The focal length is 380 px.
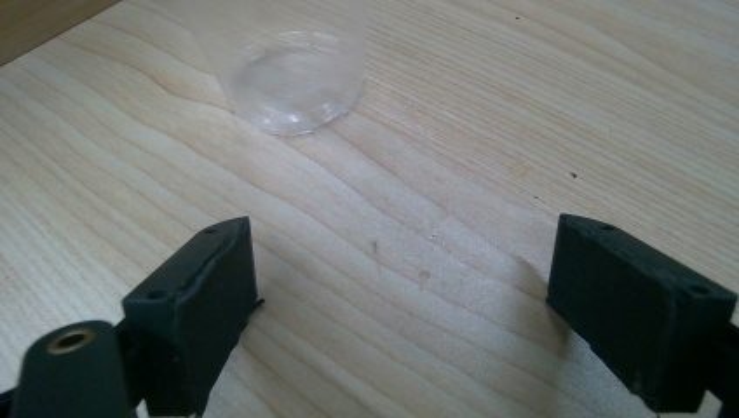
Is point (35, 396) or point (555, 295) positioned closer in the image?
point (35, 396)

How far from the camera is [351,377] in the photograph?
0.301ft

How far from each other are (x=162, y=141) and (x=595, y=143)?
0.475 feet

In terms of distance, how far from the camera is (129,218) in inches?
4.44

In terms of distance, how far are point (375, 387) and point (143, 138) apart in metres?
0.109

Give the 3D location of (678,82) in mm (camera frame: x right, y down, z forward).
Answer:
(115, -47, 139)

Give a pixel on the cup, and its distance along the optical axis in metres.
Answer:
(291, 74), 0.137 metres

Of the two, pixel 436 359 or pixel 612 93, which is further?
pixel 612 93

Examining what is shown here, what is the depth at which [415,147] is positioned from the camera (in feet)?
0.411

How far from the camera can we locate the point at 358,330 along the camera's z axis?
9.7cm

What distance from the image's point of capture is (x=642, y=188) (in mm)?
117

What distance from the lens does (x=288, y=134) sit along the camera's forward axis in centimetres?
12.8

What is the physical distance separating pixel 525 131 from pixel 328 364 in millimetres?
97

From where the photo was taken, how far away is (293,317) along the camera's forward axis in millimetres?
99

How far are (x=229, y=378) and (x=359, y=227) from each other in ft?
0.169

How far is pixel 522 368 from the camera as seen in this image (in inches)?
3.64

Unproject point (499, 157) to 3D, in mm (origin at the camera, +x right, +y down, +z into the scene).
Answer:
(42, -17, 123)
